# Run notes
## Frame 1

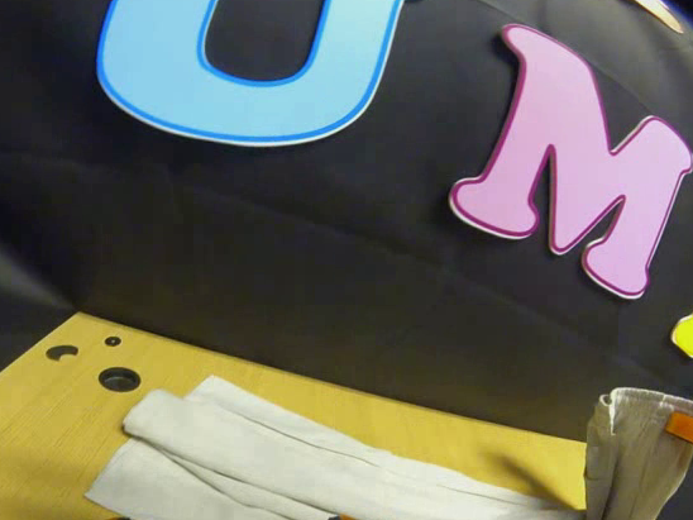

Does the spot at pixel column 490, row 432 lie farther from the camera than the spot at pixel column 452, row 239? Yep
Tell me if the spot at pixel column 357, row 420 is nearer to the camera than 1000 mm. Yep
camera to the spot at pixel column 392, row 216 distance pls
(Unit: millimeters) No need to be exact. 430 mm
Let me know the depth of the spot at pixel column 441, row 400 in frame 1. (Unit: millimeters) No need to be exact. 573 mm
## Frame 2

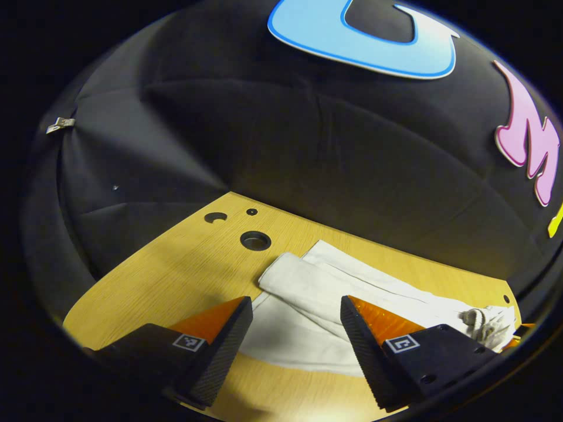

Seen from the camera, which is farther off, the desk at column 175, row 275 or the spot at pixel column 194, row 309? The desk at column 175, row 275
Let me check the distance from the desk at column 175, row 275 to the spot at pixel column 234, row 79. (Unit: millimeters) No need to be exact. 338 mm
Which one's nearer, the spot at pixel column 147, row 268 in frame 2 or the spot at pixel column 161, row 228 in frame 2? The spot at pixel column 147, row 268 in frame 2
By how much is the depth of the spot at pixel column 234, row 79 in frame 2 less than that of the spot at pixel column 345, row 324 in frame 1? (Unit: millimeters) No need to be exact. 285 mm
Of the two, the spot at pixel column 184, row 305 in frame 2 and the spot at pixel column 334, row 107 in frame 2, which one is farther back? The spot at pixel column 334, row 107 in frame 2
